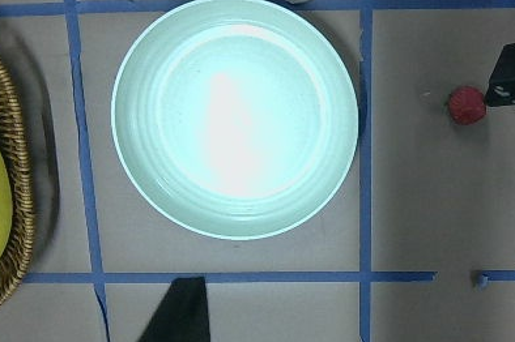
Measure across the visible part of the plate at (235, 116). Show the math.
Real span: about 19.5 cm
Edges: (111, 118), (357, 118)
Apparent span = 357 - 111 = 246 px
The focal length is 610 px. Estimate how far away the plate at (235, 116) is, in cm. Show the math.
Depth = focal length * real span / apparent span = 610 * 19.5 / 246 = 48.4 cm
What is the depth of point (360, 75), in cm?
49.7
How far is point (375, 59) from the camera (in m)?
0.494
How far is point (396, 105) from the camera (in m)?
0.503
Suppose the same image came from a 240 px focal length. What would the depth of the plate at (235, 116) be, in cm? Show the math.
Depth = focal length * real span / apparent span = 240 * 19.5 / 246 = 19.0 cm
